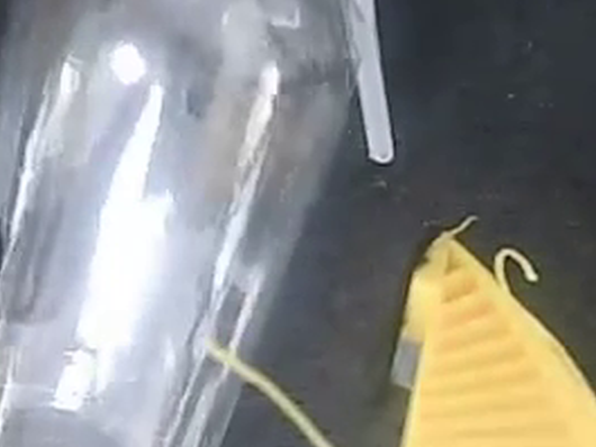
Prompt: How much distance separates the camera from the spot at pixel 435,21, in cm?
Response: 15.1

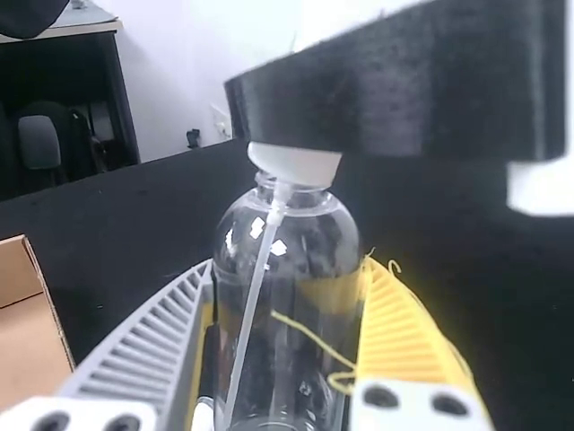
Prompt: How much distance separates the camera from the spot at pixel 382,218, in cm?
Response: 44.6

